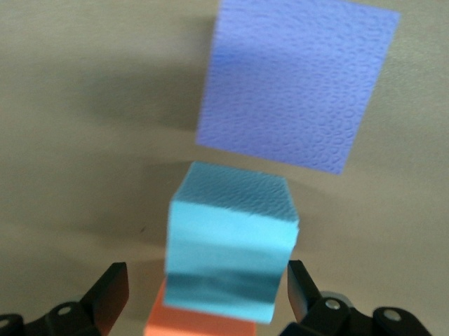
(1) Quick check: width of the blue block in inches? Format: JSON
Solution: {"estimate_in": 2}
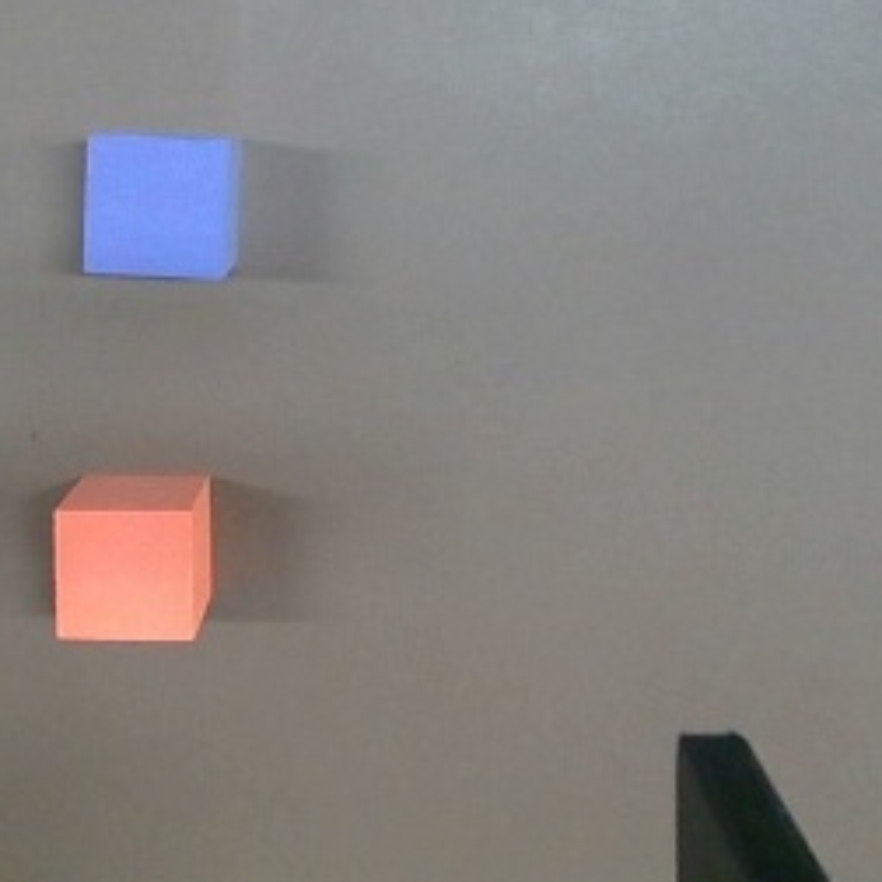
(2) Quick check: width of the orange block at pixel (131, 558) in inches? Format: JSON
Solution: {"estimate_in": 3}
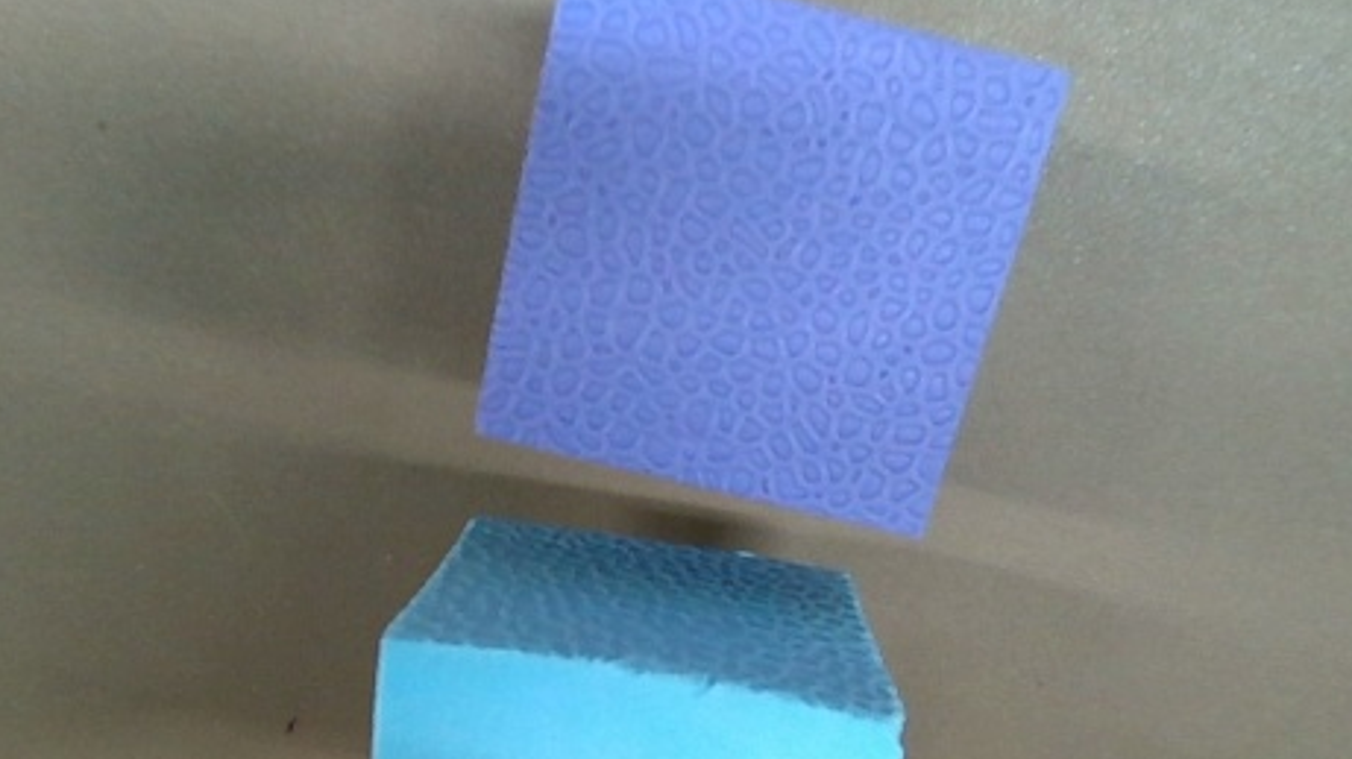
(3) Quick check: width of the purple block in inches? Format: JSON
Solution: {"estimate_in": 2}
